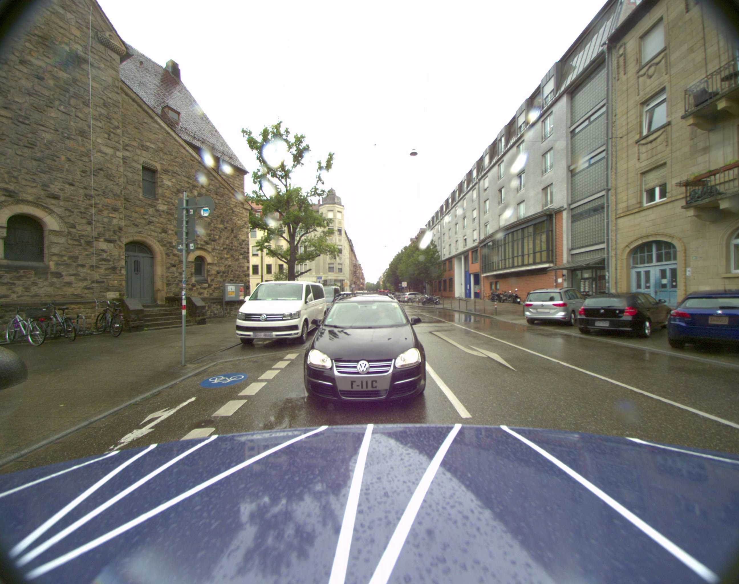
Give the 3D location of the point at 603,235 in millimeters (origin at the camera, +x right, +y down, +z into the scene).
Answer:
(14496, -3713, 16153)

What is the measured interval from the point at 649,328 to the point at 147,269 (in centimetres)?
1924

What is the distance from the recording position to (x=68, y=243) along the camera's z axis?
8.57 meters

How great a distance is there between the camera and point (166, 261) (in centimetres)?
1208

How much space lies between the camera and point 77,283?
28.7ft

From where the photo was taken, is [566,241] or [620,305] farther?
[566,241]

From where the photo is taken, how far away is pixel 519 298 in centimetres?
2338

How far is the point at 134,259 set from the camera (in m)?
11.2

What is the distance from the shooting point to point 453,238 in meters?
44.2

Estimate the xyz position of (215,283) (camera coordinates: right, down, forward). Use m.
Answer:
(-8.52, -0.66, 14.26)

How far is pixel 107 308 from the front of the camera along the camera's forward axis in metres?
9.31

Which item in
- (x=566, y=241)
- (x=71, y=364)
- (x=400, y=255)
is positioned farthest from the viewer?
(x=400, y=255)

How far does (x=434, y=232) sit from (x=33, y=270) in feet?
186

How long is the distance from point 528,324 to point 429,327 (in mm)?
4443

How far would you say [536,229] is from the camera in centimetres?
2140

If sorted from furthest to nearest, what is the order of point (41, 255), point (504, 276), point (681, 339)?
point (504, 276), point (41, 255), point (681, 339)

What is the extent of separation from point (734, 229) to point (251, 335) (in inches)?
689

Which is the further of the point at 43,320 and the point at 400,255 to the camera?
the point at 400,255

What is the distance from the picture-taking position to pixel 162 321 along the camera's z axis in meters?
10.4

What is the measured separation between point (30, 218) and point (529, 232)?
27.7 metres

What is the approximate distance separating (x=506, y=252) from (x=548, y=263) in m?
7.35

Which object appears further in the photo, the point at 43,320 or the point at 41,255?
the point at 41,255

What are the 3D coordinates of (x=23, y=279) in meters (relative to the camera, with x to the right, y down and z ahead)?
(-10.35, -0.47, 7.73)
